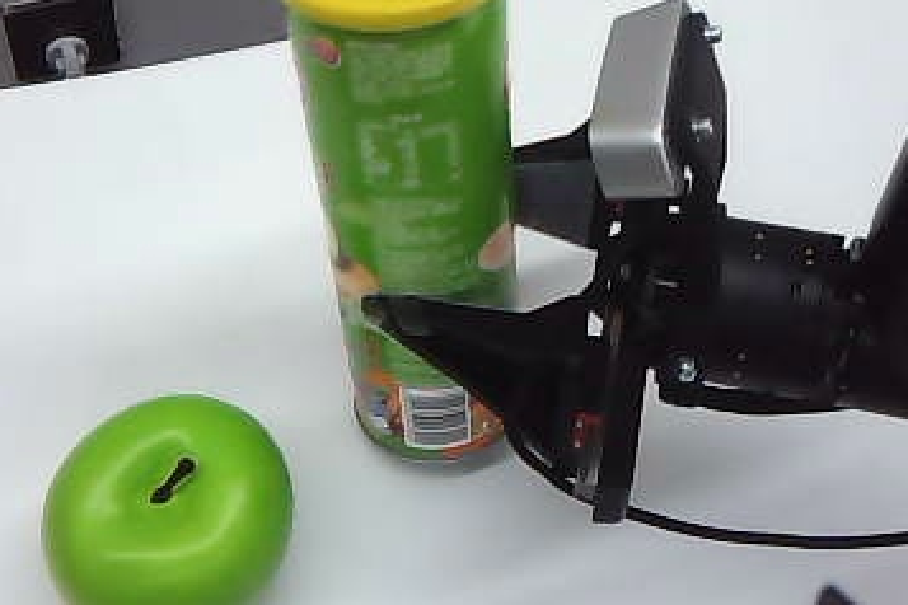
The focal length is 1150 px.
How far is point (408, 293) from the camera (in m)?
0.365
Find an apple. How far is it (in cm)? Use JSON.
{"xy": [171, 499], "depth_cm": 37.0}
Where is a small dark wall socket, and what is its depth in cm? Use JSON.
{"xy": [69, 16], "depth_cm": 99.2}
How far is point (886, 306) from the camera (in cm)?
32.8
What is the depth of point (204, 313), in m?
0.488
